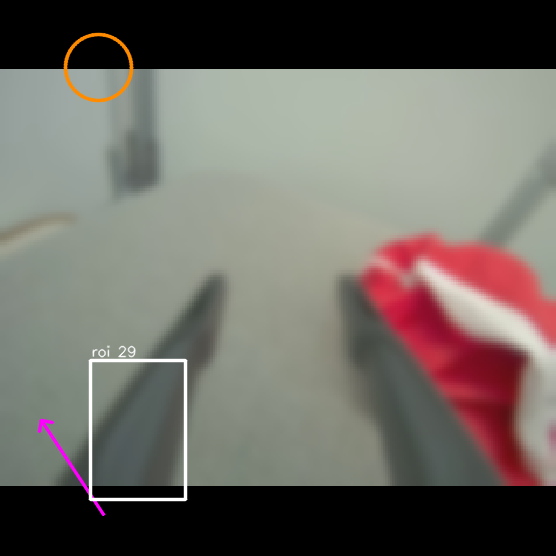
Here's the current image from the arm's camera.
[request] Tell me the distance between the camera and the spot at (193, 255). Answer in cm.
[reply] 27.1
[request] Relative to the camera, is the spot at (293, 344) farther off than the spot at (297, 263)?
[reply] no
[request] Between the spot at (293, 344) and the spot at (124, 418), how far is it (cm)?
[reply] 17.0
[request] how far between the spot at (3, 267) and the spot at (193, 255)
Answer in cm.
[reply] 15.5
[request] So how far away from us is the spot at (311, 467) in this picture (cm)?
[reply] 16.8
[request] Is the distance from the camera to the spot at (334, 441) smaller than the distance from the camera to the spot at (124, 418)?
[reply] no
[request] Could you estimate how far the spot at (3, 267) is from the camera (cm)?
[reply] 22.1
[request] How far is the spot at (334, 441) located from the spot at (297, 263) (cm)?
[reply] 16.6
